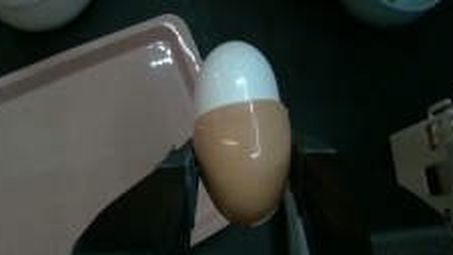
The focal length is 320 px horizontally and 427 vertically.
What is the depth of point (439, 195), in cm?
23.1
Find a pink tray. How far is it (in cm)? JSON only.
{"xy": [83, 127], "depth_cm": 25.3}
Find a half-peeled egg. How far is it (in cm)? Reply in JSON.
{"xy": [243, 131], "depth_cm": 11.2}
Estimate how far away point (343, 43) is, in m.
0.31
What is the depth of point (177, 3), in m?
0.29
